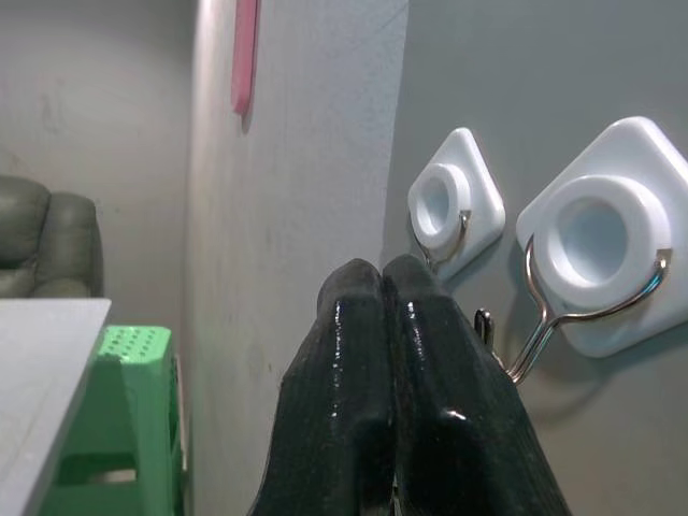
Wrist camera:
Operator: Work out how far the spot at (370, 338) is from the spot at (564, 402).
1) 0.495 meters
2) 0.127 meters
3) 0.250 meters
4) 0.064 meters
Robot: 4)
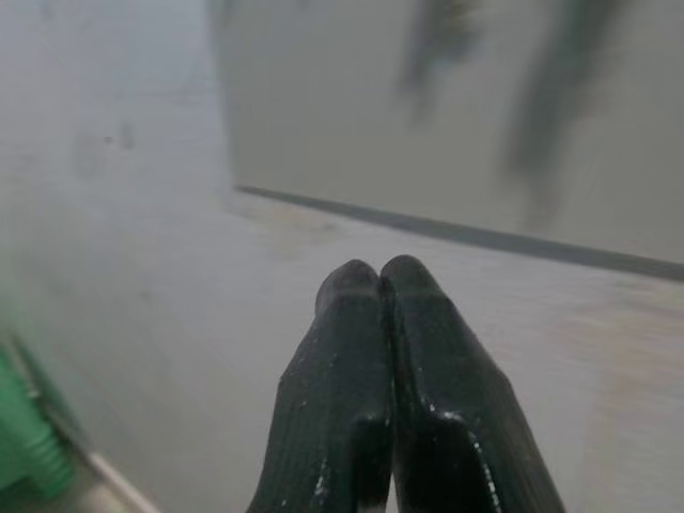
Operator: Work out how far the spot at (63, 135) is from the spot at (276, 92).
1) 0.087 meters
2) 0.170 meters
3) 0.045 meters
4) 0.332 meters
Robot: 4)
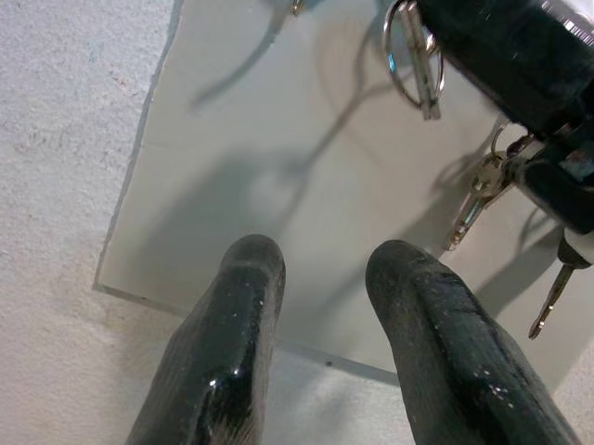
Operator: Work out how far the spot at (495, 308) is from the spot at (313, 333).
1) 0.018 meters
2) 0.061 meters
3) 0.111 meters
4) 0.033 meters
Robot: 3)
